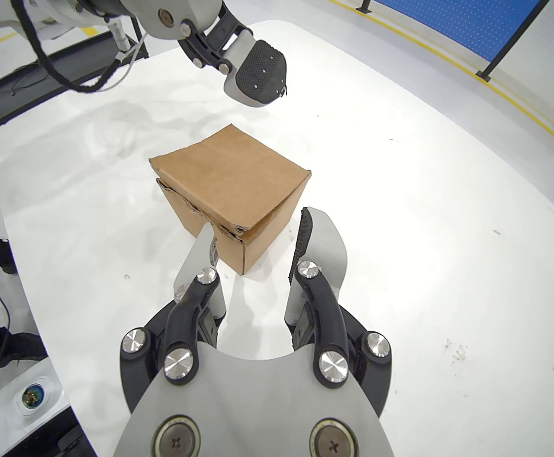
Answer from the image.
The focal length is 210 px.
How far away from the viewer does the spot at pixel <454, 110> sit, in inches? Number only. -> 55.2
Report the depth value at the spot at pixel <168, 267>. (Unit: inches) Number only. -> 7.7
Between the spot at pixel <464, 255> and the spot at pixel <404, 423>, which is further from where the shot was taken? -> spot at pixel <464, 255>
